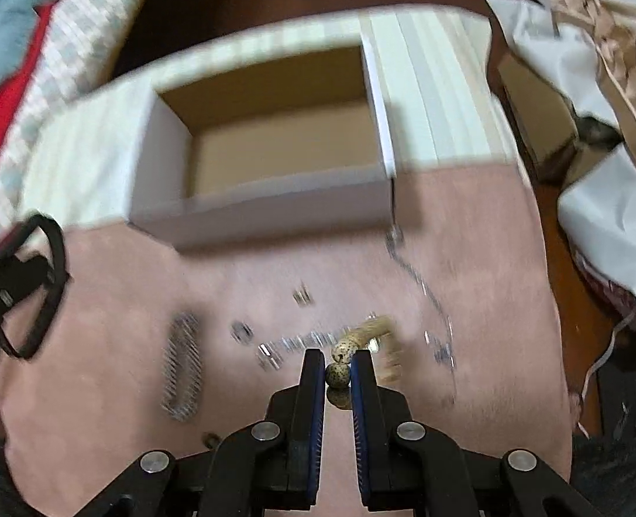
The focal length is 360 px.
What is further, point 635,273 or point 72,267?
point 635,273

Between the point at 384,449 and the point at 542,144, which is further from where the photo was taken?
the point at 542,144

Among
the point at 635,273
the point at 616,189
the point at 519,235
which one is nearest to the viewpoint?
the point at 519,235

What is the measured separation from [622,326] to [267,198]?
722 mm

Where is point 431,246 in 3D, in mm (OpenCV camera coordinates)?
(80, -9, 246)

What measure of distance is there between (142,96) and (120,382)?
310 mm

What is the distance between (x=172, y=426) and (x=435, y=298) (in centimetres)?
22.0

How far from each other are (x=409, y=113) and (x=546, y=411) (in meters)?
0.256

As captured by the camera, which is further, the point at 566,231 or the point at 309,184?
the point at 566,231

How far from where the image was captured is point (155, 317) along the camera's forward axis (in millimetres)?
274

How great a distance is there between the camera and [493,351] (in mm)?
217

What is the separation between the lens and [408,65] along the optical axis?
0.297m

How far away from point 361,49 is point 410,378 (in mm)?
238

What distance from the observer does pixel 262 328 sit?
253 mm

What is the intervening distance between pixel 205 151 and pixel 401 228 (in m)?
0.187

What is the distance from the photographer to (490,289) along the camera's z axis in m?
0.229

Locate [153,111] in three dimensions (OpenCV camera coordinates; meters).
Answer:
(-0.135, -0.119, 0.255)

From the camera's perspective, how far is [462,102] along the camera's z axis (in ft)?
0.900

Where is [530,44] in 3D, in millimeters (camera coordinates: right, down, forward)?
(417, -435, 535)

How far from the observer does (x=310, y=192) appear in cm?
21.4

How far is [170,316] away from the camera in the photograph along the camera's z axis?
271 millimetres

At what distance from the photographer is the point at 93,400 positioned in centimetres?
26.5

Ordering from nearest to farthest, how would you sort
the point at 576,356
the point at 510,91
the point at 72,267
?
the point at 72,267 < the point at 576,356 < the point at 510,91
